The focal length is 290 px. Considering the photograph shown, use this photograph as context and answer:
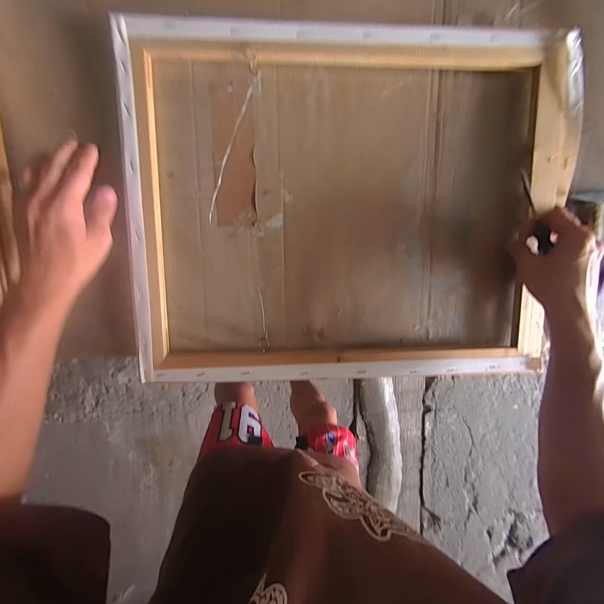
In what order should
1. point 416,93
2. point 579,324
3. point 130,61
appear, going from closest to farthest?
point 579,324 → point 130,61 → point 416,93

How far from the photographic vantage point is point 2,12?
0.32 metres

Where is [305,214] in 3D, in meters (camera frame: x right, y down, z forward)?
(0.005, -0.112, 0.364)

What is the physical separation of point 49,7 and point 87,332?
1.177 feet

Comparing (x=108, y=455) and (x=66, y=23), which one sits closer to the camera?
(x=66, y=23)

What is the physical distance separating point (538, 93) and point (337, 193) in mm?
259

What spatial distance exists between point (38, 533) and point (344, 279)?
13.97 inches

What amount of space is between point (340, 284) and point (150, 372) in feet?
0.84

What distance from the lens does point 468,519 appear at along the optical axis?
136.3 cm

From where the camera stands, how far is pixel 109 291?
0.36 meters

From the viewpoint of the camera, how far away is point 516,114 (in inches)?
13.27

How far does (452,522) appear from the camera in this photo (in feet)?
4.47

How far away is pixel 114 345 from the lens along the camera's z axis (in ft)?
1.23

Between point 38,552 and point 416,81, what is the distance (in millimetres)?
571

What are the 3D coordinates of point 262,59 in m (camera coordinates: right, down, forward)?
(-0.043, -0.270, 0.318)

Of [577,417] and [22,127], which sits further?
[22,127]

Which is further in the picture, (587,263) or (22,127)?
(22,127)

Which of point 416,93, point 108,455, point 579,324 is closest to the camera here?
point 579,324

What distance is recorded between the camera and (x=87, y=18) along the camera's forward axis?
32.6 cm

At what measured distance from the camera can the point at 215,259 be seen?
1.192 ft

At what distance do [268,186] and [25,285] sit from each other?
25.9 centimetres

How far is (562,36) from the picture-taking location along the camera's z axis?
308 millimetres

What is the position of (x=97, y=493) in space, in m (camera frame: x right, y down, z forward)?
(-0.846, 0.794, 1.266)
